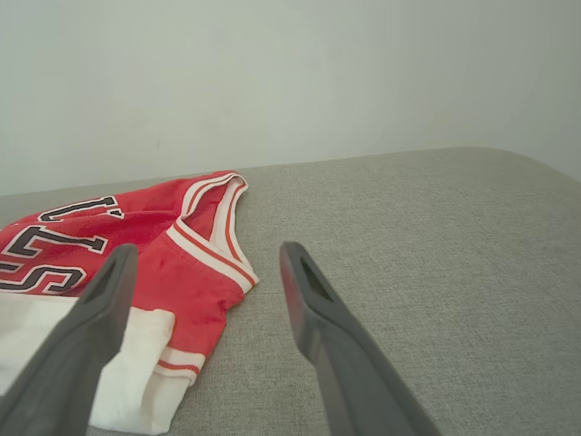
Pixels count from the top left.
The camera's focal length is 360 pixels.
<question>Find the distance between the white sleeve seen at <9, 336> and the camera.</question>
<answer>approximately 18.3 centimetres</answer>
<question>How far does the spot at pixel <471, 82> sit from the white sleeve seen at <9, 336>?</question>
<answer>approximately 68.5 centimetres</answer>
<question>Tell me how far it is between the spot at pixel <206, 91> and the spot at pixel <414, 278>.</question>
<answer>approximately 44.6 centimetres</answer>
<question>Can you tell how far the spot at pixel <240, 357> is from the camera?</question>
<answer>approximately 20.2 centimetres</answer>
